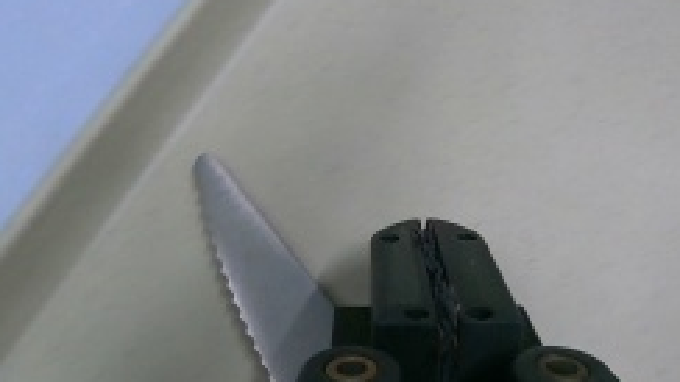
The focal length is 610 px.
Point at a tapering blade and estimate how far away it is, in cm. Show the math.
Location: (280, 302)
Edges: (230, 284), (292, 253)
Span in pixels = sqrt((292 - 230)^2 + (284 - 253)^2) = 69 px
Real span ≈ 1.3 cm
Distance from the camera = focal length * real span / span in pixels = 610 * 1.3 / 69 = 11.5 cm
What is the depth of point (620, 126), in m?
0.126
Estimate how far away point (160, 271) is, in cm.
11.3
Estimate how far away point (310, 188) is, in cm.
11.9
